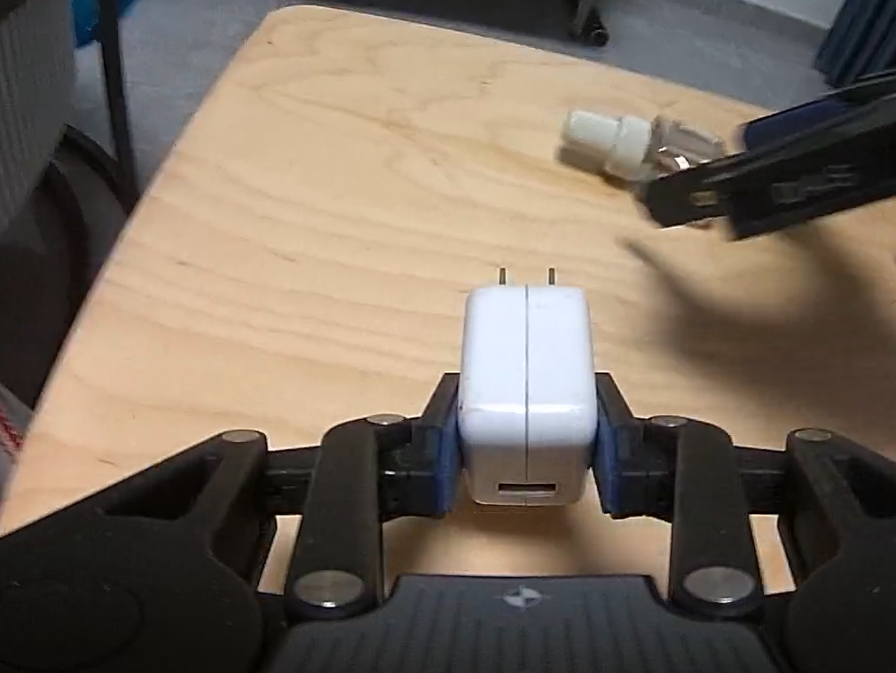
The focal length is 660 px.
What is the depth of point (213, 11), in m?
1.037
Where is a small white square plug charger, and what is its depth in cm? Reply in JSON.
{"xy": [528, 388], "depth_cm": 12.4}
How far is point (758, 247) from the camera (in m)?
0.296
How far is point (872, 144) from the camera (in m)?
0.153
